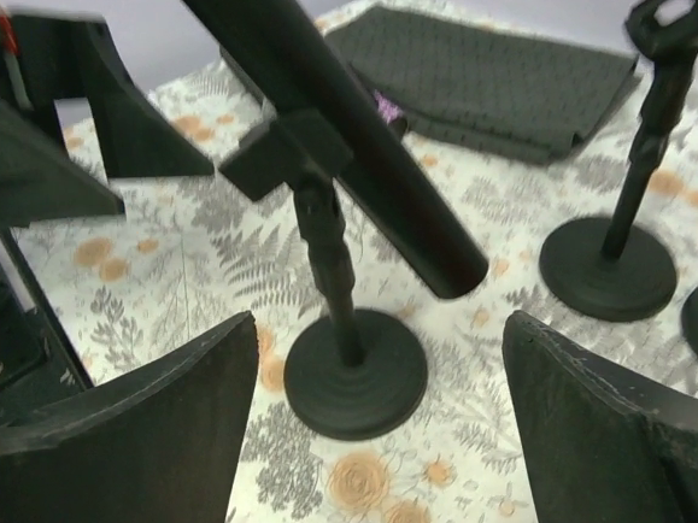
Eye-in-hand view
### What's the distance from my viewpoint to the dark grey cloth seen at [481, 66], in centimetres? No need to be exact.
66 cm

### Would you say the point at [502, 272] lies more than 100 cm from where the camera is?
no

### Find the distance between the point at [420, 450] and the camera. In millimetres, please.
360 mm

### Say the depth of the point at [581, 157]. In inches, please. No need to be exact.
21 in

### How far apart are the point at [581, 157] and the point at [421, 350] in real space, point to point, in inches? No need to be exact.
12 in

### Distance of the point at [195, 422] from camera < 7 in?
yes

